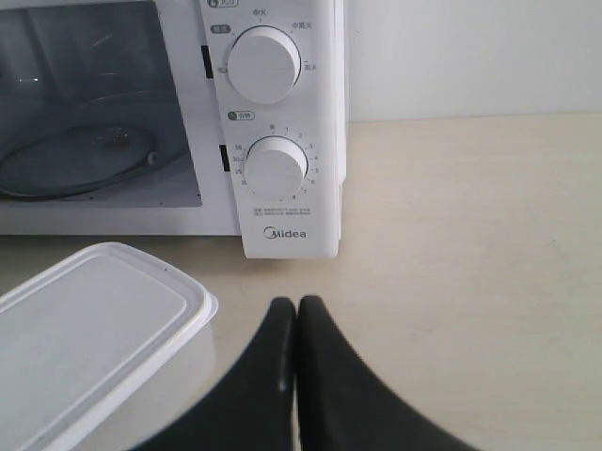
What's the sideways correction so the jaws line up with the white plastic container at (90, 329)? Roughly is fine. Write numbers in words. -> Left: one hundred twenty-six millimetres
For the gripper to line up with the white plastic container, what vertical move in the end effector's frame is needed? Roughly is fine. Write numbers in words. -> Down: ninety-nine millimetres
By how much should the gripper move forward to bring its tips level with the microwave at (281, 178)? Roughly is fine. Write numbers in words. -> Two hundred nineteen millimetres
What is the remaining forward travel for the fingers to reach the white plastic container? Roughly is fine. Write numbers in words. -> One hundred forty-one millimetres
